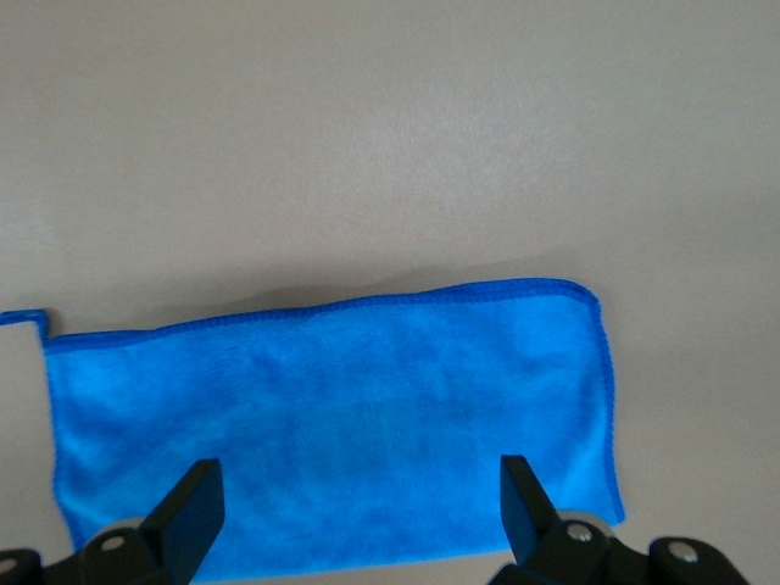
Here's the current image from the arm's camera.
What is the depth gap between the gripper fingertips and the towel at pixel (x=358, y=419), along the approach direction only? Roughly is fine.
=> 3 in.
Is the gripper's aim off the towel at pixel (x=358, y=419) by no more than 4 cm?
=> Yes.
